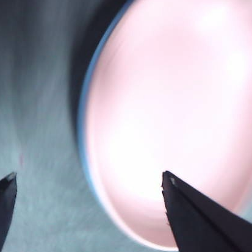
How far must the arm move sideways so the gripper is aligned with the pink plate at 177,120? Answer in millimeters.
right 71
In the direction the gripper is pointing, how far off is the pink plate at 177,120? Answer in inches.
4.2
